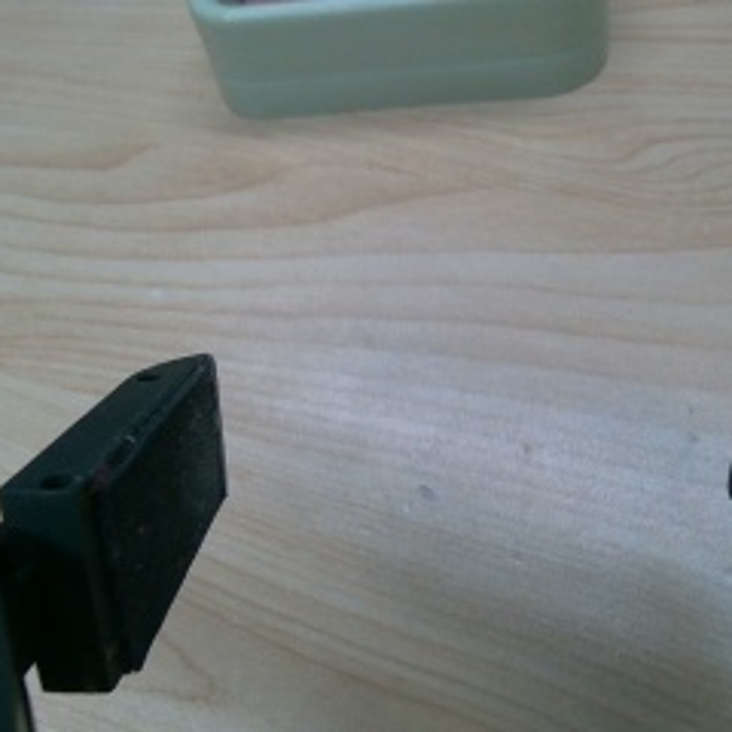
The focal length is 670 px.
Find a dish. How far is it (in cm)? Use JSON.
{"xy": [398, 50], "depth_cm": 18.6}
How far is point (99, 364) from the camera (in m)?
0.166
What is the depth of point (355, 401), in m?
0.150
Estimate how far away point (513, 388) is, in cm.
14.6
